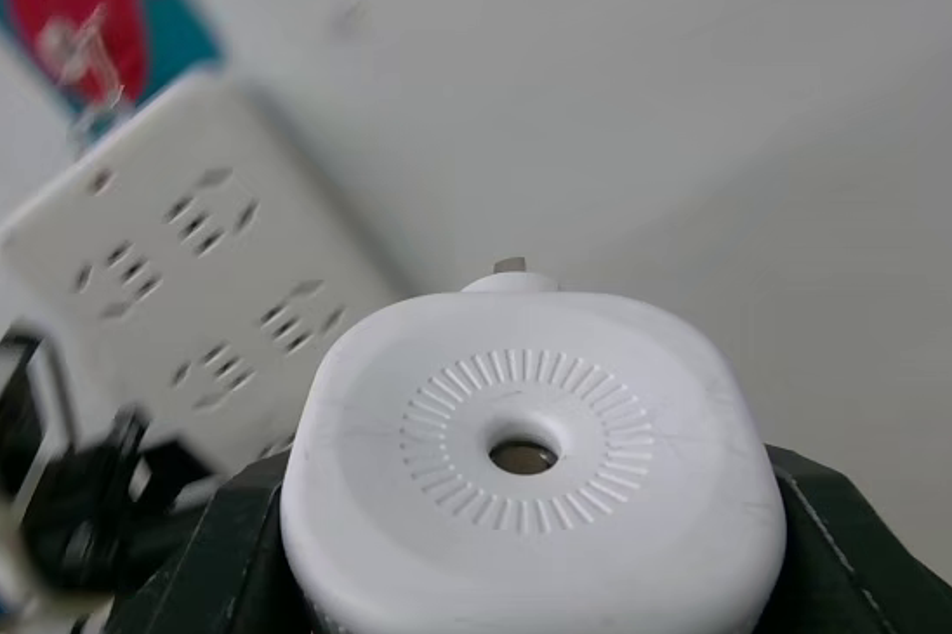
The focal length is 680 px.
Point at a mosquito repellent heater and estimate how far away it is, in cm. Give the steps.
Pixel: (534, 513)
Opposite edges: (309, 603), (768, 465)
Apparent size = sqrt((768 - 309)**2 + (603 - 465)**2) = 479 px
True size ~ 5.0 cm
Distance = focal length * true size / apparent size = 680 * 5.0 / 479 = 7.1 cm
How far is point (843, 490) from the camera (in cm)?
7.3
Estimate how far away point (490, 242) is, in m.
0.23
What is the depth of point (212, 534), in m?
0.07
